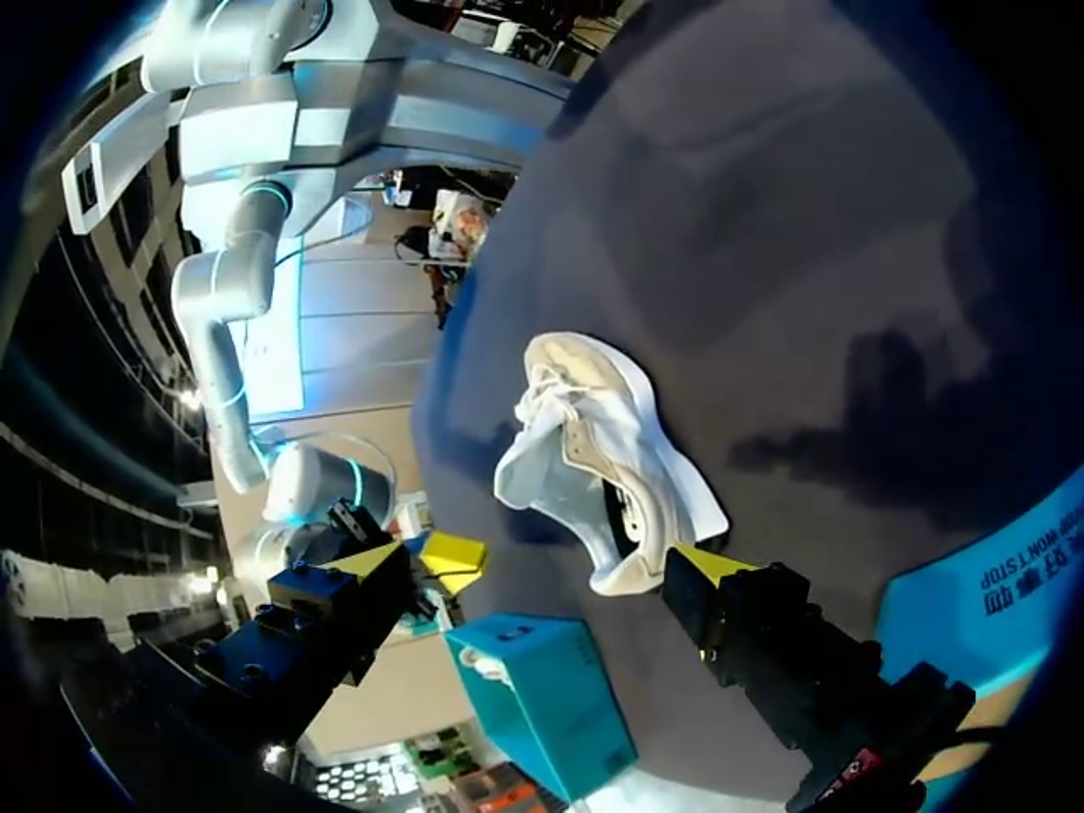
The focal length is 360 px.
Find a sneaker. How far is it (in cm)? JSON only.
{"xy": [585, 458], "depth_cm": 26.5}
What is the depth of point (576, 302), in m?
0.410
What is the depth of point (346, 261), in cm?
239.1
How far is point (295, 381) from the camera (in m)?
1.698
